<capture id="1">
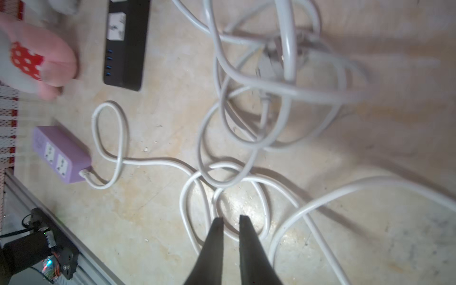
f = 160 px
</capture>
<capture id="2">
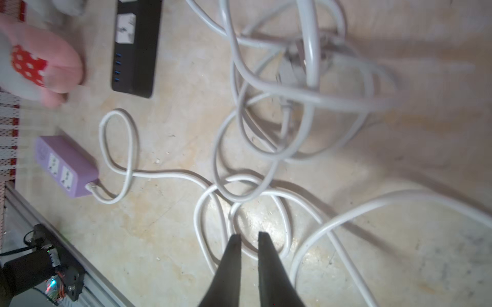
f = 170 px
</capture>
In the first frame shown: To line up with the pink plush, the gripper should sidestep left.
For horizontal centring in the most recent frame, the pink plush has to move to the right.
